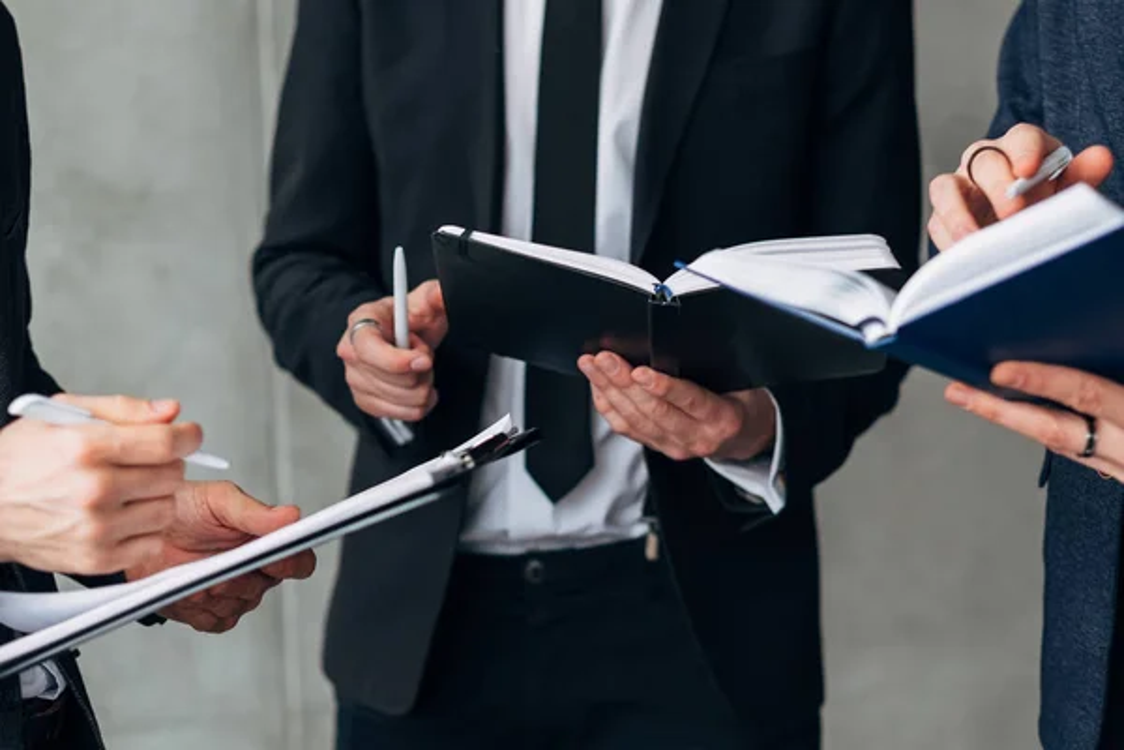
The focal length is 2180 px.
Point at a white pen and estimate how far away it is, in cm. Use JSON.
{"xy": [399, 336], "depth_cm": 138.9}
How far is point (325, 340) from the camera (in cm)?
150.2
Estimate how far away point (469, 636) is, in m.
1.53
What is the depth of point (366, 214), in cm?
156.1
